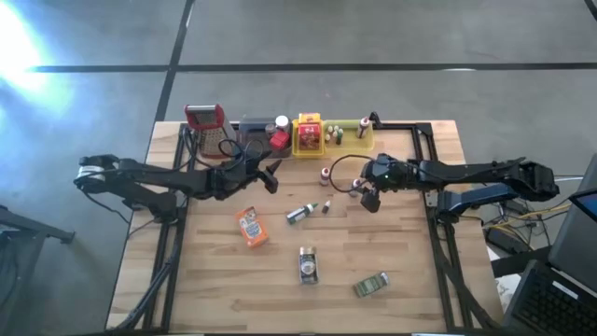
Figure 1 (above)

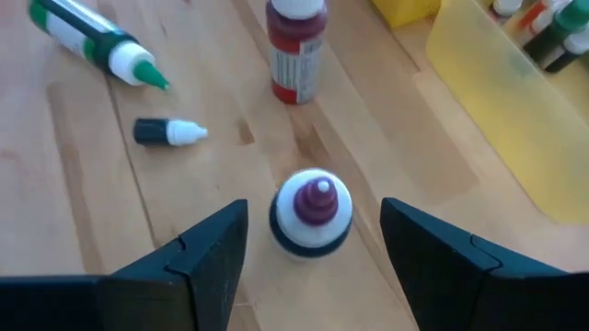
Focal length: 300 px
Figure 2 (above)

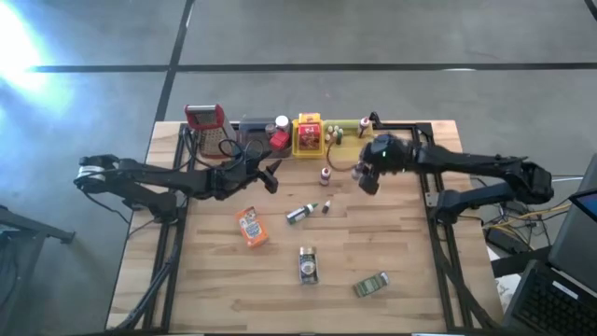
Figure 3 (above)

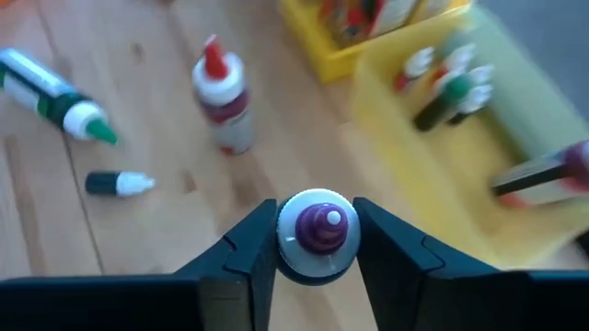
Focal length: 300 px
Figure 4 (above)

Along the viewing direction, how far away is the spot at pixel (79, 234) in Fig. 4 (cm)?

23 cm

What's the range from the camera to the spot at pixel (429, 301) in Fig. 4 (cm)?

6 cm

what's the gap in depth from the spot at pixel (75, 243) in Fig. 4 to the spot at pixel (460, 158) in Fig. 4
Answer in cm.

5 cm

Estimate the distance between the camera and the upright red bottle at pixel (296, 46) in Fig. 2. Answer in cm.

17 cm

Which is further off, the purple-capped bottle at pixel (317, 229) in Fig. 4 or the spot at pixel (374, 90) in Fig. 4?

The spot at pixel (374, 90) in Fig. 4

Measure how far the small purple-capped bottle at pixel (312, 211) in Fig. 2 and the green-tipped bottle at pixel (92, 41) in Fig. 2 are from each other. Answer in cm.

20 cm

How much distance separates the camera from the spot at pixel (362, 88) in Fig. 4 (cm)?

24 cm

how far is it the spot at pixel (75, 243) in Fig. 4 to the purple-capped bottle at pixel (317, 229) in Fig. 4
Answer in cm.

23 cm

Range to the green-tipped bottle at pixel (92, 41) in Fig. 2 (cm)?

20 cm

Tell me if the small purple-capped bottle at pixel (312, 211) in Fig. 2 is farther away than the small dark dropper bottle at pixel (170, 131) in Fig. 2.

No

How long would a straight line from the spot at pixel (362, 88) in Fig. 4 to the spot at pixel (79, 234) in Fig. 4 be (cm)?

25 cm

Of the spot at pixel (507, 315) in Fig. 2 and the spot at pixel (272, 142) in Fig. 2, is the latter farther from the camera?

Yes

